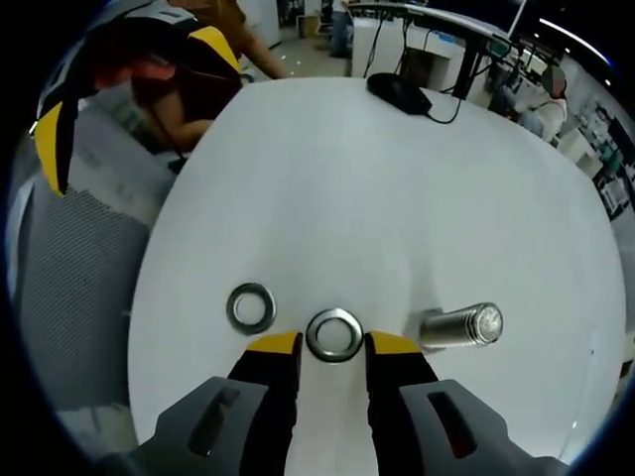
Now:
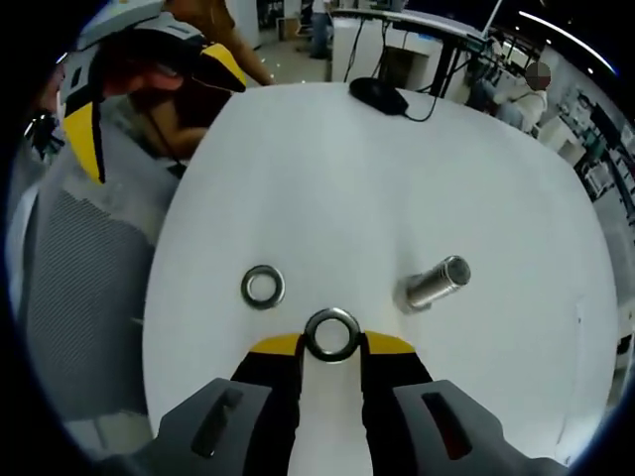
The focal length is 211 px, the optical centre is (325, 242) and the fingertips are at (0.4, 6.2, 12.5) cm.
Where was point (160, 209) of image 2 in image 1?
[156, 205]
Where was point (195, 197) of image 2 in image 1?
[191, 196]
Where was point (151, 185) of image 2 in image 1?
[149, 180]
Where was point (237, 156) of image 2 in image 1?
[239, 152]
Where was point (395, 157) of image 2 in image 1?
[416, 161]
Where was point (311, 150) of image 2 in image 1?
[321, 149]
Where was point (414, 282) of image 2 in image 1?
[432, 318]
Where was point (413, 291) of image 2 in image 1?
[429, 328]
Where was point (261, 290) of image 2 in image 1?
[249, 311]
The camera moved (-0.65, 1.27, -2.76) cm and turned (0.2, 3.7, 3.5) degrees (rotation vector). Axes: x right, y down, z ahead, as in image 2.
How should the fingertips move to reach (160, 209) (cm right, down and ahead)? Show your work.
Same point in image 1: (156, 205)
Lens distortion: too large to triangulate
Depth ≈ 20.5 cm
Right of the camera ≈ -21.0 cm
Down from the camera ≈ -4.1 cm
Offset = (right, down, depth) - fingertips = (-21.0, -4.1, 20.5) - (0.4, 6.2, 12.5) = (-21.4, -10.3, 8.0) cm
Would the fingertips close on that exact spot? no
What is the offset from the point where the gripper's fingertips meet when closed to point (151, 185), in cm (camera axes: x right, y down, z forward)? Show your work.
Same point in image 1: (149, 180)
Lens distortion: too large to triangulate
Depth ≈ 19.1 cm
Right of the camera ≈ -22.0 cm
Down from the camera ≈ -7.1 cm
Offset = (right, down, depth) - fingertips = (-22.0, -7.1, 19.1) - (0.4, 6.2, 12.5) = (-22.4, -13.3, 6.6) cm
Would the fingertips close on that exact spot? no
